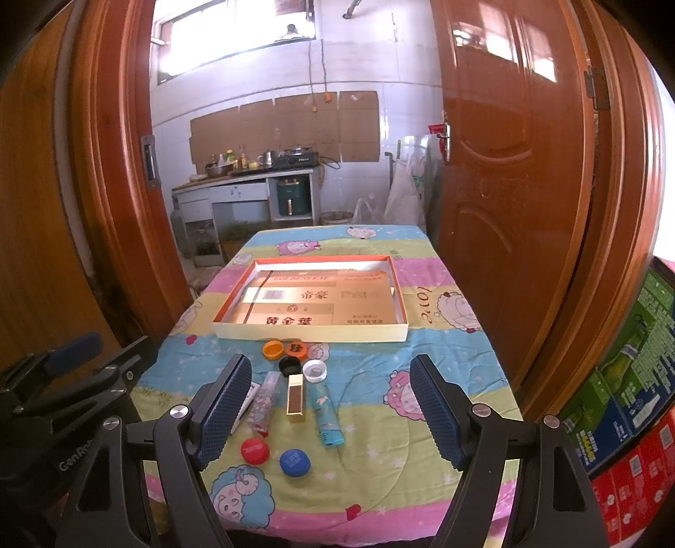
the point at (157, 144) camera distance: 199.7 cm
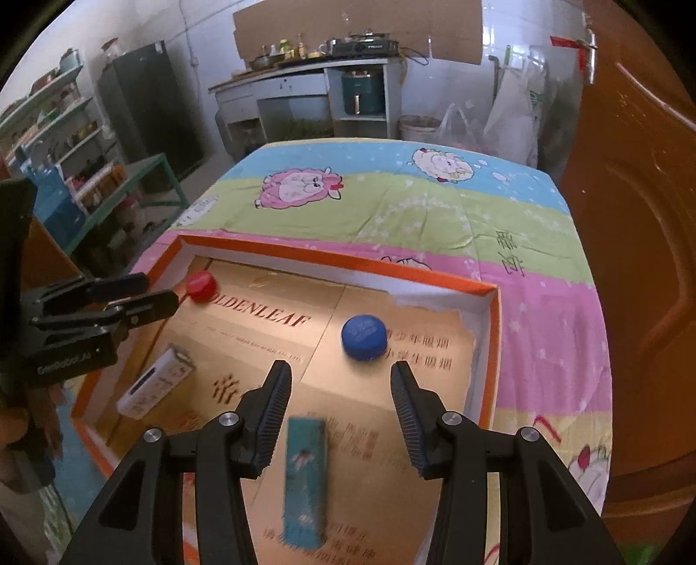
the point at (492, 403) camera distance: 11.6 cm
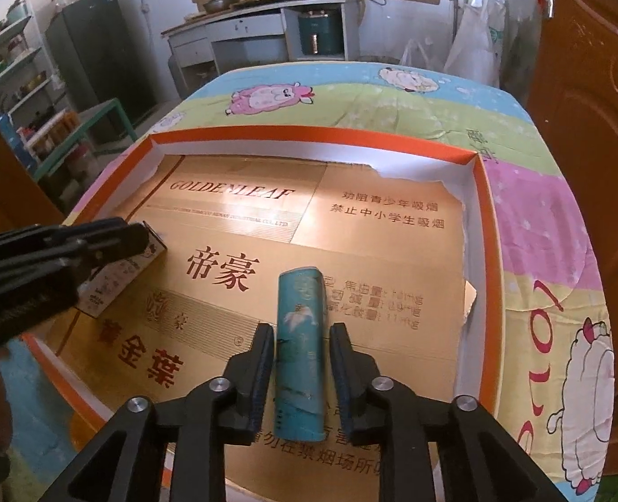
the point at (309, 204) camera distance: 18.1 cm
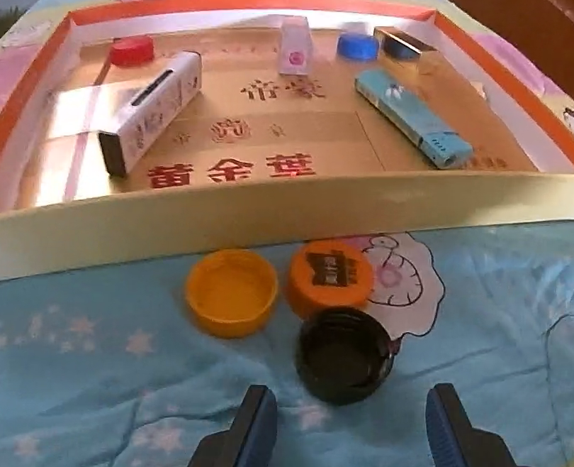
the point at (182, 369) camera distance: 13.1 cm
